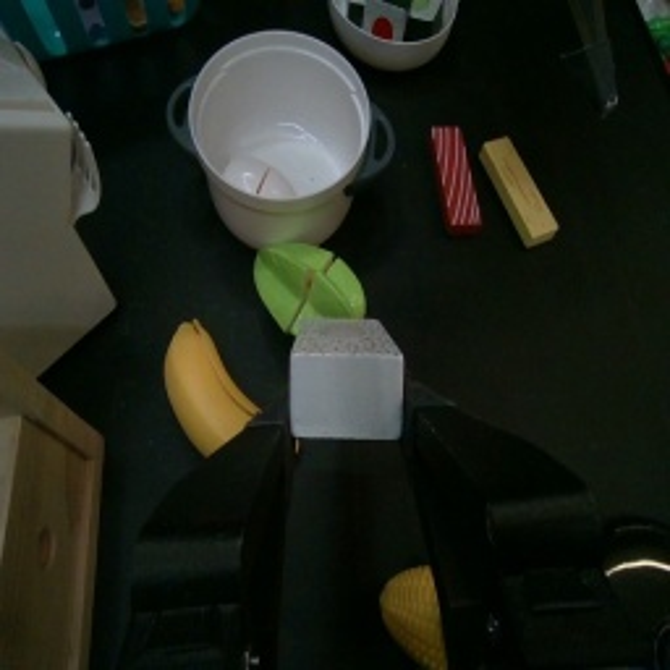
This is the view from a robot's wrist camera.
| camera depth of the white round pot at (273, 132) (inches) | 12.9 |
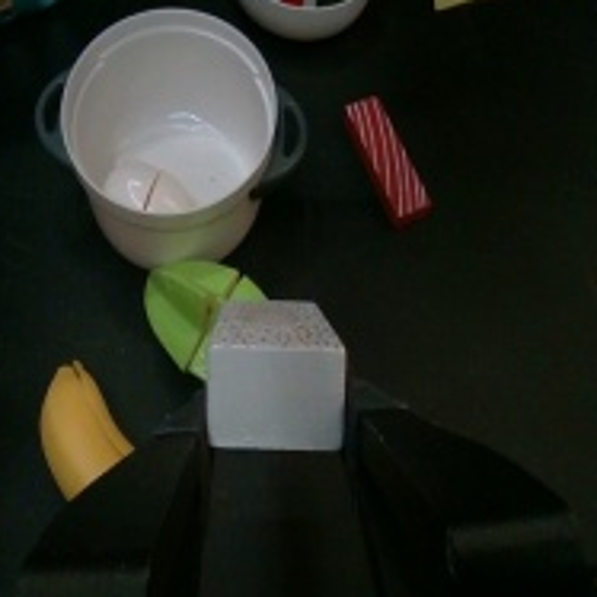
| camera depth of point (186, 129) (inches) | 13.4 |
